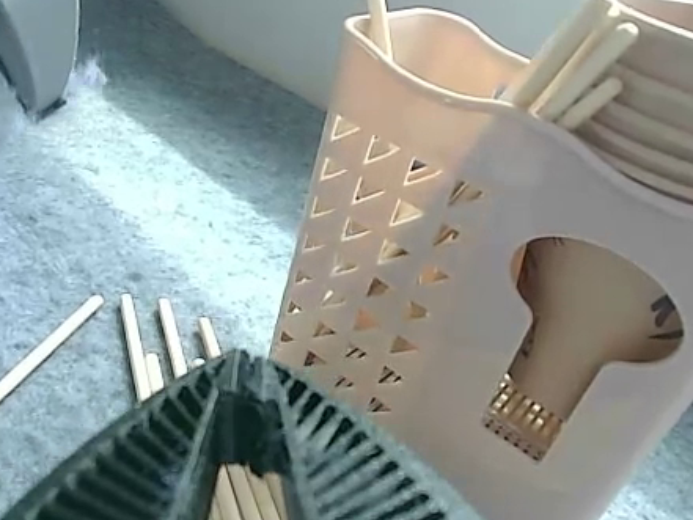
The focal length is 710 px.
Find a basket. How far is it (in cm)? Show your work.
Location: (451, 267)
Edge pixels: (314, 163), (679, 414)
Size in the image = sqrt((679 - 314)**2 + (414 - 163)**2) = 443 px
Real size ~ 13.6 cm
Distance from the camera = focal length * real size / size in the image = 710 * 13.6 / 443 = 21.8 cm
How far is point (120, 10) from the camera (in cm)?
69.5
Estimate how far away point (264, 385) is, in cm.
11.5
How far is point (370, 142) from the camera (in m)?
0.23
